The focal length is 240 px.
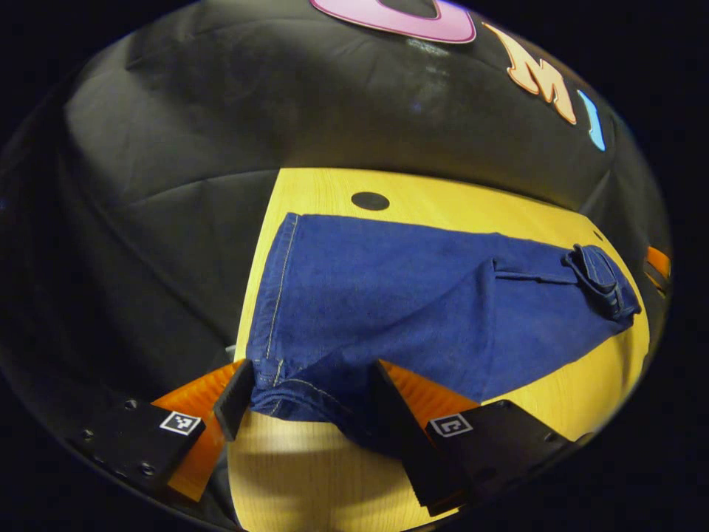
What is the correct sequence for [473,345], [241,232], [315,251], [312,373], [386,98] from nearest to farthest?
[312,373], [473,345], [315,251], [386,98], [241,232]

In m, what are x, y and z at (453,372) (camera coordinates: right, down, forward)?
(0.078, 0.089, 0.152)

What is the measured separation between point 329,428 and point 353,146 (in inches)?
17.83

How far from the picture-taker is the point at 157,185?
30.7 cm

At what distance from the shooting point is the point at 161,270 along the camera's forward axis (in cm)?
37.8

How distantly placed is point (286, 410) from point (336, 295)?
4.37 inches

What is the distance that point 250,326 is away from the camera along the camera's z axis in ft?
0.54

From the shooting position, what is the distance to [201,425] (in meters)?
0.05

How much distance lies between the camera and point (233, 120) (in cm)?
28.3

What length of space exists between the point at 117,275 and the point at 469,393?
54.0 centimetres

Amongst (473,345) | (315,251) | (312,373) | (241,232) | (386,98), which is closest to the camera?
(312,373)

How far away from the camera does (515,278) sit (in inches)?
9.64

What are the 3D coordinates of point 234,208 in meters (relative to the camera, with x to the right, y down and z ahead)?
(-0.238, -0.134, 0.420)

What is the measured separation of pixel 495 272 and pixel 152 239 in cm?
59.9

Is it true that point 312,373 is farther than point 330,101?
No

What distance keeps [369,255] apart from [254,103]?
33.2cm

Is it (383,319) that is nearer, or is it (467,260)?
(383,319)

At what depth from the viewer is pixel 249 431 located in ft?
0.33

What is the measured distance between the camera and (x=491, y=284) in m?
0.23

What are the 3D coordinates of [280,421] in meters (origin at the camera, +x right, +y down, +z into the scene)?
(-0.041, 0.110, 0.111)

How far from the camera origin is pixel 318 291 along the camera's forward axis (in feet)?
0.65

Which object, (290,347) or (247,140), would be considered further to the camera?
(247,140)

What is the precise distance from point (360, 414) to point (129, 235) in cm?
51.8
